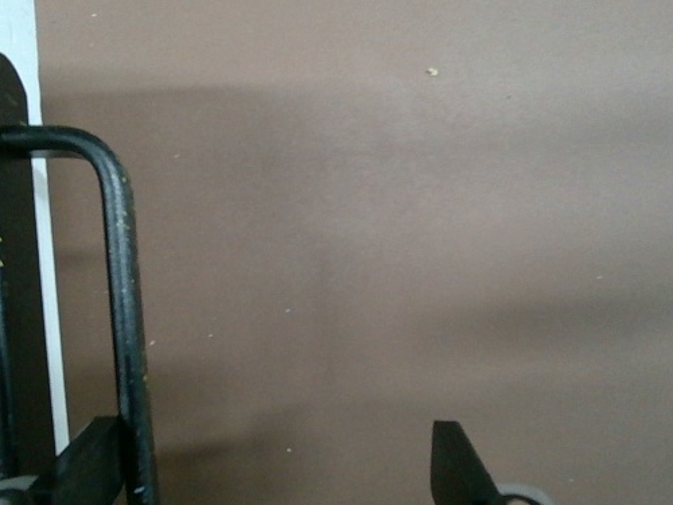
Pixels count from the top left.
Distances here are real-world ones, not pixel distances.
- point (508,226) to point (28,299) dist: 0.26 m
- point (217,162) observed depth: 0.29 m
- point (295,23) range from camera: 0.30 m
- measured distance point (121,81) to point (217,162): 0.07 m
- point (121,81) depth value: 0.29 m
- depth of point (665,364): 0.33 m
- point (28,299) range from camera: 0.14 m
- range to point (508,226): 0.32 m
